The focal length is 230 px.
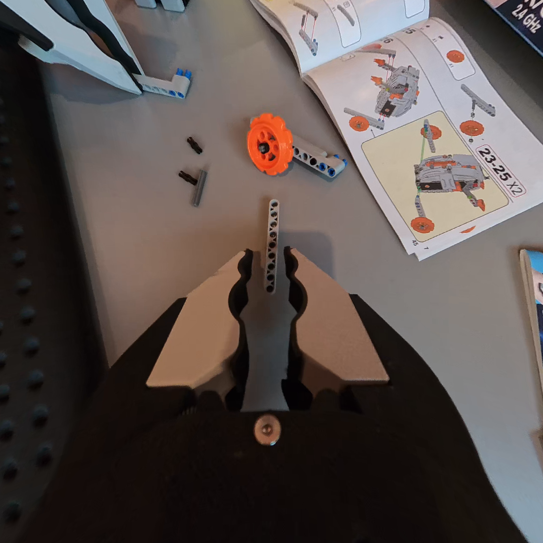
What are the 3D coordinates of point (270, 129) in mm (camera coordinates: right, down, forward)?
(-1, -98, 159)

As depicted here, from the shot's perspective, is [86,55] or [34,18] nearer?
[34,18]

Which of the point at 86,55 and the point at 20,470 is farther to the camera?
the point at 86,55

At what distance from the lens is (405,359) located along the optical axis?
0.228ft

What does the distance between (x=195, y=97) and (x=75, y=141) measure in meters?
0.117

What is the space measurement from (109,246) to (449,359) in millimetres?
260

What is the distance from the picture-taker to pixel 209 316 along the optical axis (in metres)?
0.085

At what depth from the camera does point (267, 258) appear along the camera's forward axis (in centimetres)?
16.4

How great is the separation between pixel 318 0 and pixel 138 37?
6.99 inches

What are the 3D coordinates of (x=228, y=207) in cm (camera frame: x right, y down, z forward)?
(-3.4, -5.2, 18.3)

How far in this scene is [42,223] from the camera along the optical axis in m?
0.172

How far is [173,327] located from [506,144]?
10.11 inches

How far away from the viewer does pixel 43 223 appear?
0.565 ft

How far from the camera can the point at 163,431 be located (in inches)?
1.97

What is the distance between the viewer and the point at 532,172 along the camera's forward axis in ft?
0.541

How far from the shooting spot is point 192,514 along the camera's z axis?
39 mm

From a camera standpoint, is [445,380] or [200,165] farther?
[200,165]
